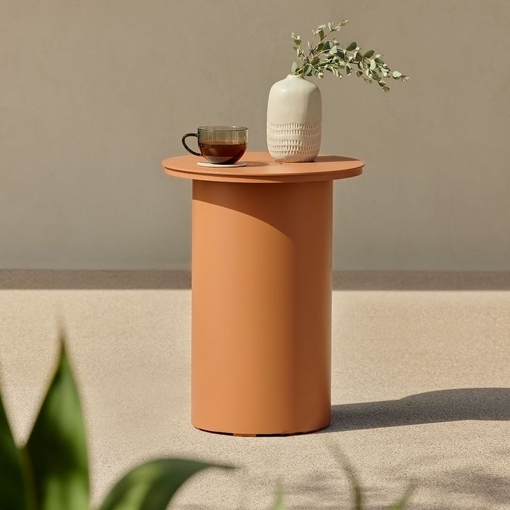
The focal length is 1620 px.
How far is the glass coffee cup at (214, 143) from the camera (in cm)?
624.6
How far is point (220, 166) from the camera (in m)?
6.282
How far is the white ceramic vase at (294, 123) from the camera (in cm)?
635.4
